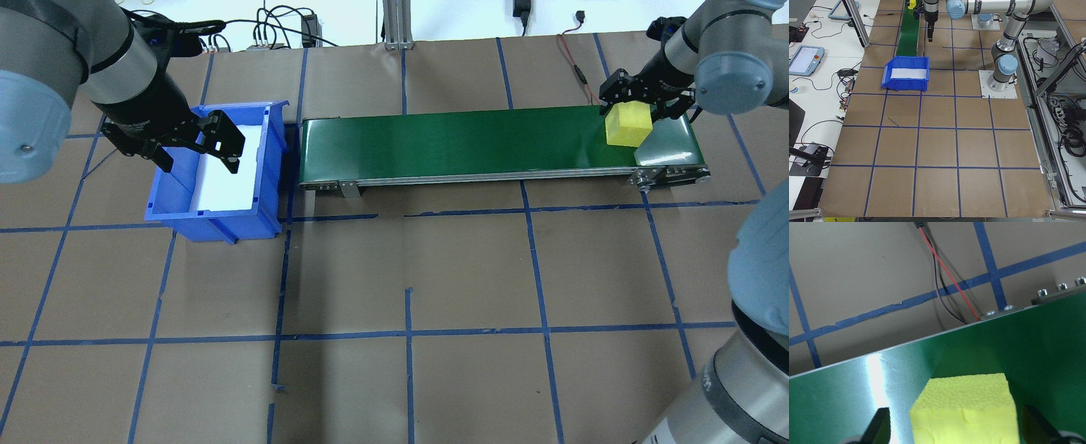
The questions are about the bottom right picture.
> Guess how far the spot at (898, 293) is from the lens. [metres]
0.238
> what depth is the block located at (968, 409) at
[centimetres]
11.1
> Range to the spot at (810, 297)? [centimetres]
25.4
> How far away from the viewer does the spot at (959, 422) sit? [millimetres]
112
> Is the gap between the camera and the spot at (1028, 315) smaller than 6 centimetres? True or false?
False.
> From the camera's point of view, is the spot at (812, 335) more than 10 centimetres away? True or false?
True.
